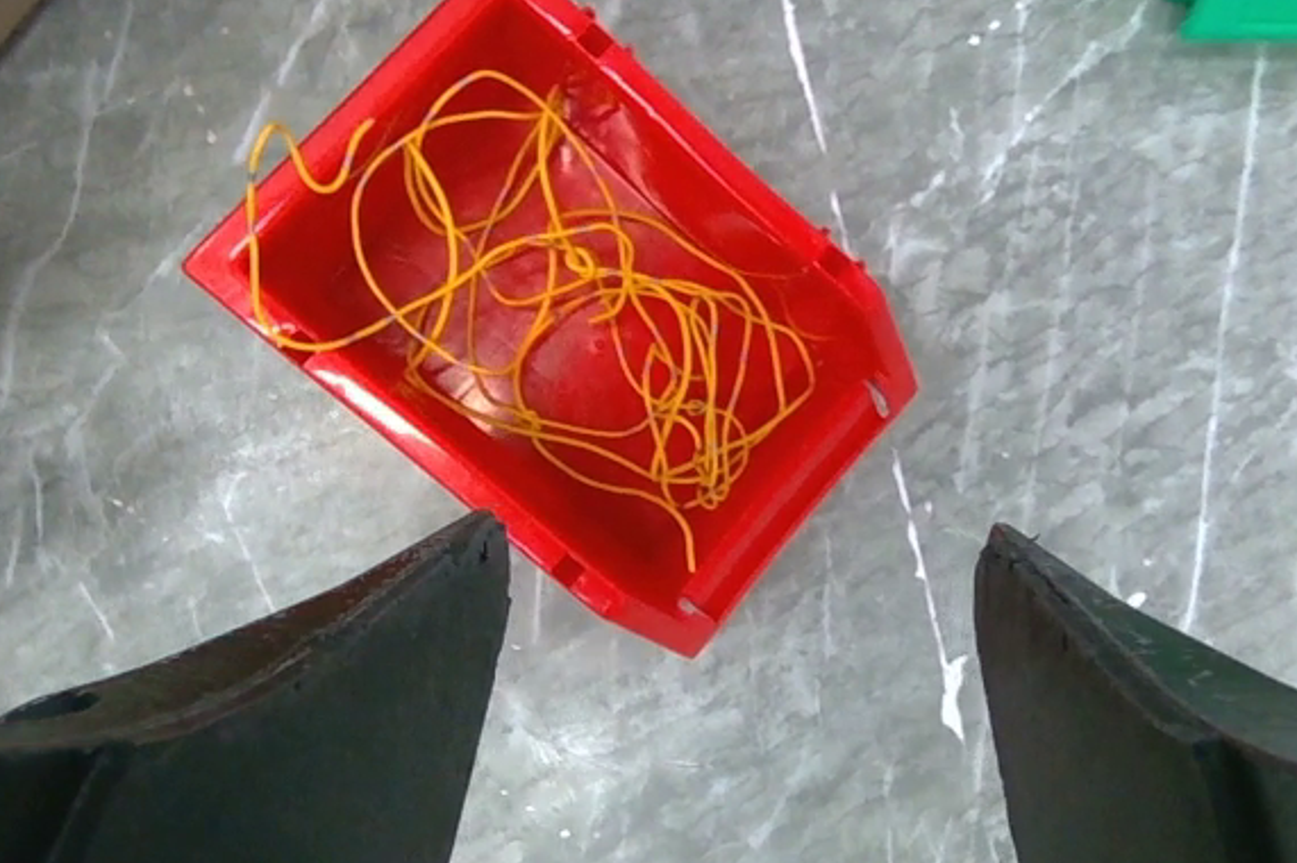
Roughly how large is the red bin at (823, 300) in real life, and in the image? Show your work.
Physical size ≈ 18.1 cm
Edge pixels: (341, 103), (816, 505)
Apparent size = √((816 − 341)² + (505 − 103)²) = 622 px
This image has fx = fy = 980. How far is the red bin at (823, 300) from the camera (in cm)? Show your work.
Distance from the camera = focal length × physical size ÷ apparent size = 980 × 18.1 ÷ 622 = 28.5 cm
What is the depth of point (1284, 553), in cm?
40.6
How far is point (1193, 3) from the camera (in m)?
0.39
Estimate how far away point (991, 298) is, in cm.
37.4
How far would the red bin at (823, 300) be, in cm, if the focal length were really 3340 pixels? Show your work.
Distance from the camera = focal length × physical size ÷ apparent size = 3340 × 18.1 ÷ 622 = 97.2 cm
